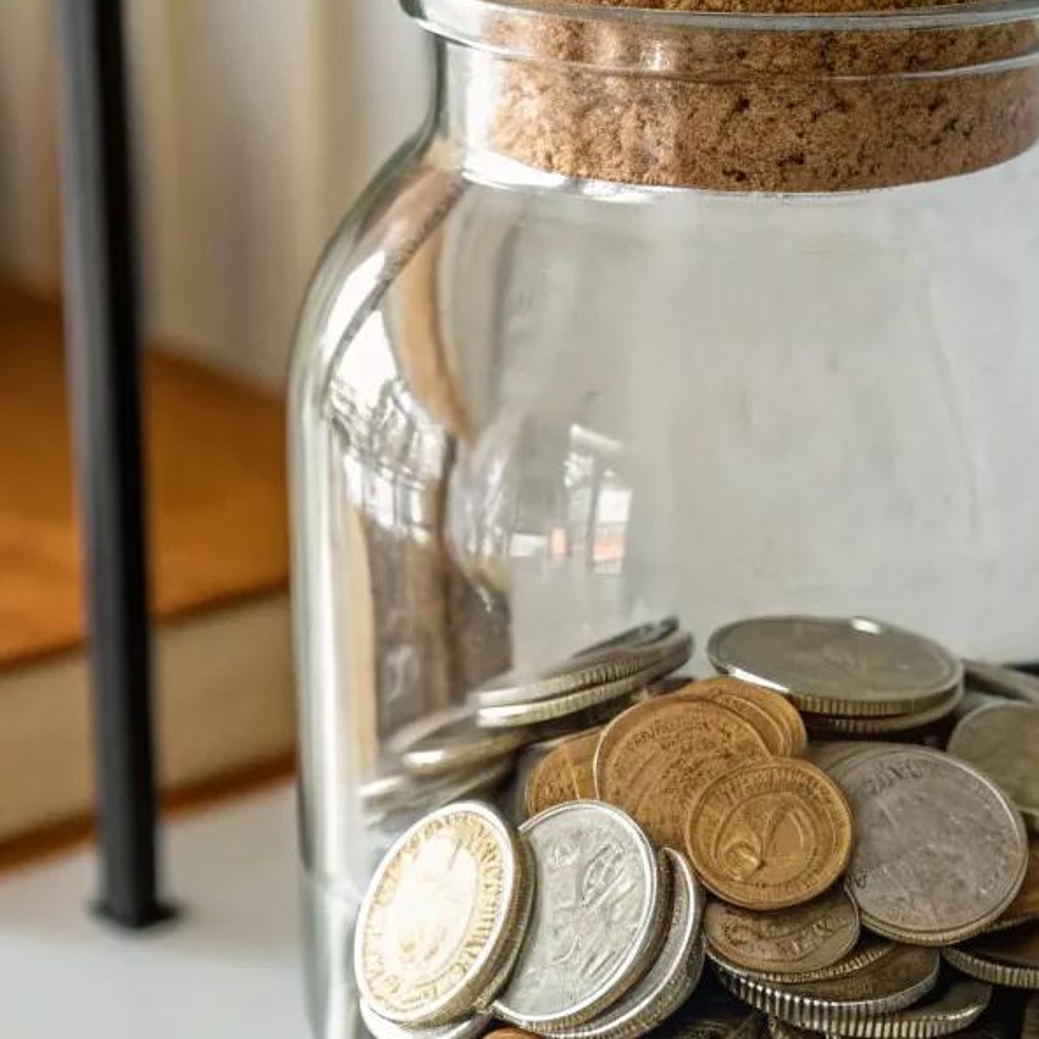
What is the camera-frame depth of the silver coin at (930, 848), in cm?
34.0
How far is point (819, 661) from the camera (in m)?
0.370
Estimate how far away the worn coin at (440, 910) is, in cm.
35.5
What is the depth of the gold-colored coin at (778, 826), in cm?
33.7
